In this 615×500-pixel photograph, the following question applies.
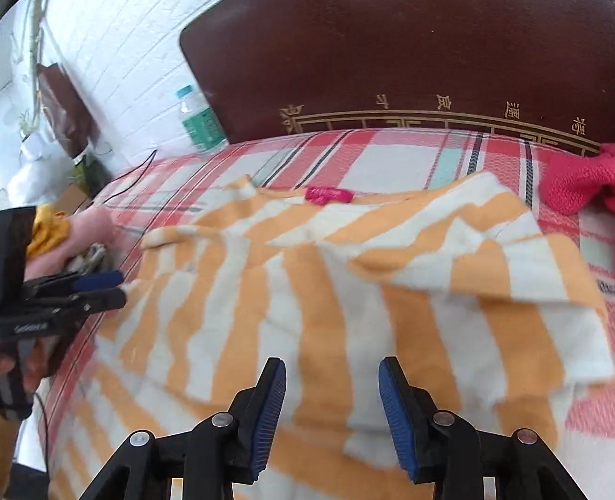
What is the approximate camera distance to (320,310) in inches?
6.21

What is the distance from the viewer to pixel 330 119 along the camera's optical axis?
0.369 metres

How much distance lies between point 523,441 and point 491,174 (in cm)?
19.2

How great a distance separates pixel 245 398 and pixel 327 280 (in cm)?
9.2

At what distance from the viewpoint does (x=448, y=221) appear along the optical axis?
172 millimetres

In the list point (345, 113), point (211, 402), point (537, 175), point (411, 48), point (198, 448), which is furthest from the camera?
point (345, 113)

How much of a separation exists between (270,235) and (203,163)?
1.035 ft

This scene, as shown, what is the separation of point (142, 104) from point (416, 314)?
75.7 centimetres

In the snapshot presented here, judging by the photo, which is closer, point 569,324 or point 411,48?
point 569,324

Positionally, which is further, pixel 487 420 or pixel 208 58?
pixel 208 58

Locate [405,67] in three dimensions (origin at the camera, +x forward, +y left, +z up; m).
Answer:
(0.263, -0.103, 0.209)

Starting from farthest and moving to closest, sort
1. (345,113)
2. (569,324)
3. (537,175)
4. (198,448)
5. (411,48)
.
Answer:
(345,113) > (411,48) > (537,175) > (569,324) > (198,448)

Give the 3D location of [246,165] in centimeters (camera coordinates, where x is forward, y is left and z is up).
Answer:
(37.1, 8.2, 11.5)

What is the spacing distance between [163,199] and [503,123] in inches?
19.31

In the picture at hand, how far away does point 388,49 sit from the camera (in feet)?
0.836

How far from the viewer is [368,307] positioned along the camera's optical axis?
5.90 inches

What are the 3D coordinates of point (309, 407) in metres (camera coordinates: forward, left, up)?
(0.125, 0.000, -0.076)

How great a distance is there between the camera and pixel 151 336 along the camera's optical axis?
193mm

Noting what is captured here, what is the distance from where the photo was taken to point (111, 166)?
0.974 m

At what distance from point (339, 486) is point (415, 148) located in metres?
0.278

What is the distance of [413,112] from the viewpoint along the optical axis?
0.299 m

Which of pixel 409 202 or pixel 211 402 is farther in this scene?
pixel 409 202

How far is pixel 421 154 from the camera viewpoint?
0.817 ft
